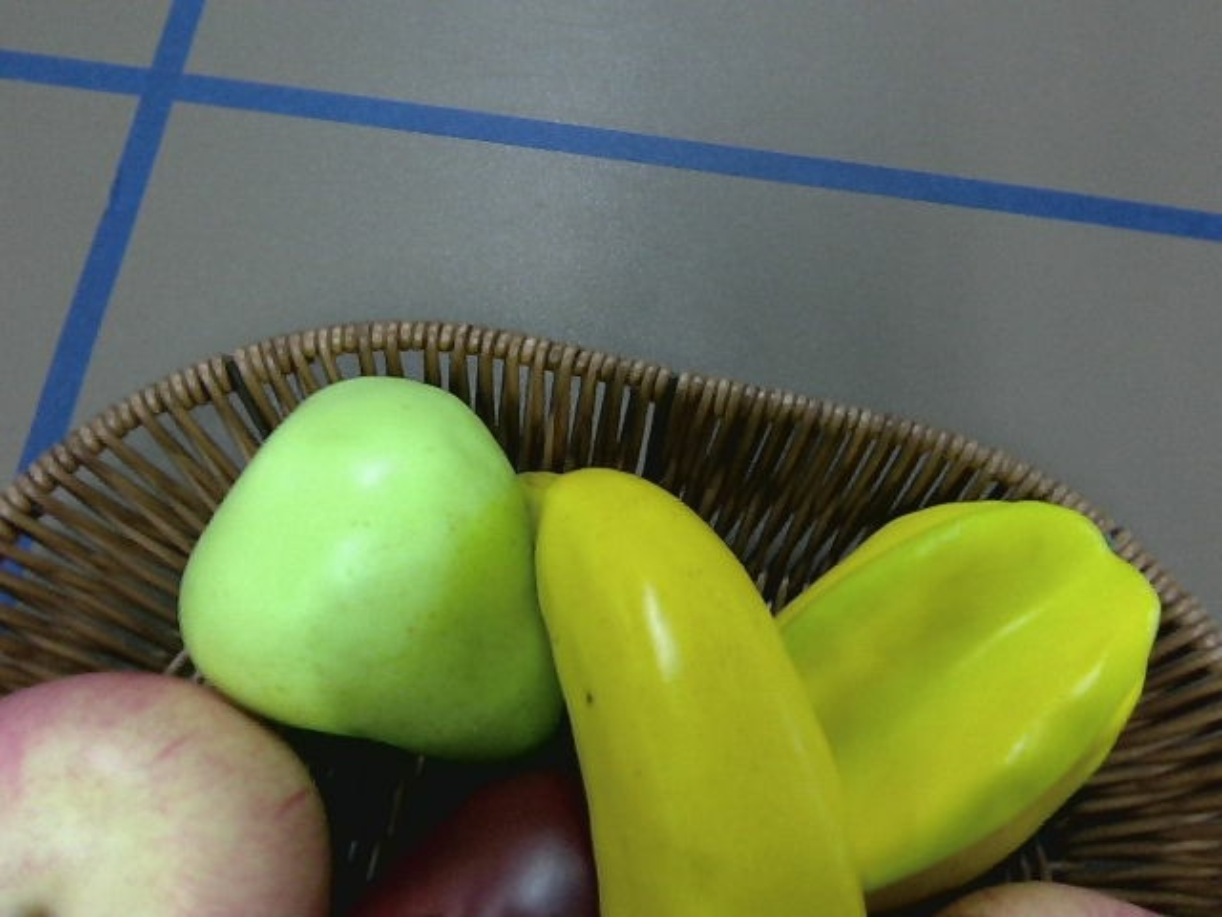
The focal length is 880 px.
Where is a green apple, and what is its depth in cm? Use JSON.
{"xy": [358, 600], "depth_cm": 15.7}
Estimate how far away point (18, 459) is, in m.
0.239
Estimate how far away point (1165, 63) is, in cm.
28.8
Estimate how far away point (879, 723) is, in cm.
15.9
